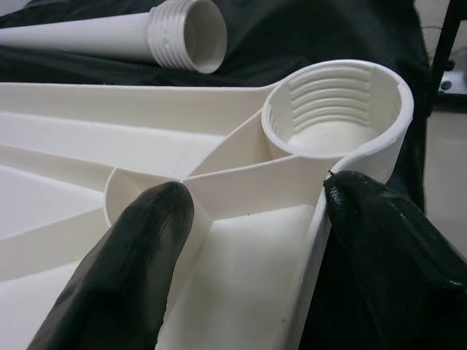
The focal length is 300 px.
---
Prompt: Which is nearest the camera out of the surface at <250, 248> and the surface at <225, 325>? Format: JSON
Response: {"estimate": "surface at <225, 325>"}

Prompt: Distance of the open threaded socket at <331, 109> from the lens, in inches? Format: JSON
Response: {"estimate_in": 5.3}

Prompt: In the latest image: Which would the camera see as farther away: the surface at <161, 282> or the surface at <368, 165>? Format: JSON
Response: {"estimate": "surface at <368, 165>"}

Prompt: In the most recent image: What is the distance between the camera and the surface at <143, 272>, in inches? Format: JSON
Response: {"estimate_in": 2.4}

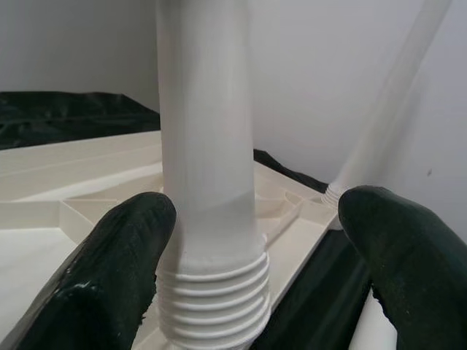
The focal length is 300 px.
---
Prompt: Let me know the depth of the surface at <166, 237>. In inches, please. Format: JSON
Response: {"estimate_in": 3.5}

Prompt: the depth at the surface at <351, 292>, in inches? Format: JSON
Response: {"estimate_in": 12.6}

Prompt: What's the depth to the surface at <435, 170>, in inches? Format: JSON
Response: {"estimate_in": 19.4}

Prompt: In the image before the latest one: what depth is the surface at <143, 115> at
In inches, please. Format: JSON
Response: {"estimate_in": 7.8}

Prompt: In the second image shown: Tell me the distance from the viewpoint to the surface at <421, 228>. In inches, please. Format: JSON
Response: {"estimate_in": 2.6}

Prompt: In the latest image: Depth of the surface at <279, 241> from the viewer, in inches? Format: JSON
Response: {"estimate_in": 14.7}

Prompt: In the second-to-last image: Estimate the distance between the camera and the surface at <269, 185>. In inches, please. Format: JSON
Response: {"estimate_in": 4.7}

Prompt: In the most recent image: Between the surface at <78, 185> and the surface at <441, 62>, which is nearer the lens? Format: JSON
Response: {"estimate": "surface at <78, 185>"}

